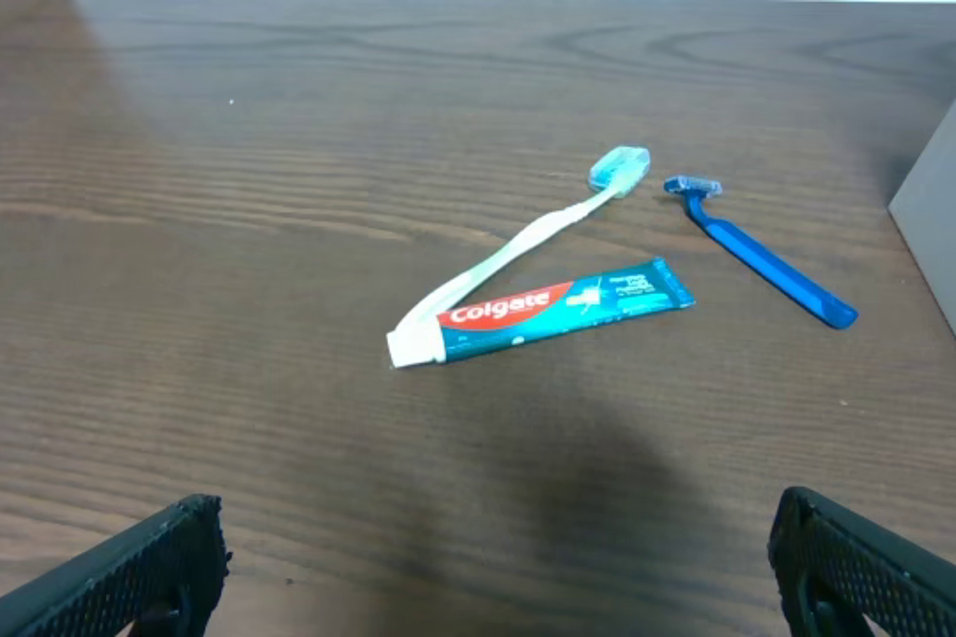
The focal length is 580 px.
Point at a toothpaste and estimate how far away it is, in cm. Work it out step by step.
Position in the image: (629, 292)
Edges: (391, 347), (679, 281)
Size in pixels = √((679 - 391)² + (347 - 281)²) = 295 px
Real size ≈ 14.3 cm
Distance from the camera = focal length × real size / size in pixels = 580 × 14.3 / 295 = 28.1 cm
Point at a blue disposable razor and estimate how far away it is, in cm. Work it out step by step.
Position in the image: (696, 188)
Edges: (676, 175), (843, 328)
Size in pixels = √((843 - 676)² + (328 - 175)²) = 226 px
Real size ≈ 11.9 cm
Distance from the camera = focal length × real size / size in pixels = 580 × 11.9 / 226 = 30.5 cm
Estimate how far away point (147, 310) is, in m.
0.29
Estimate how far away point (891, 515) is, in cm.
21.3
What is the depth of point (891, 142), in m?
0.37
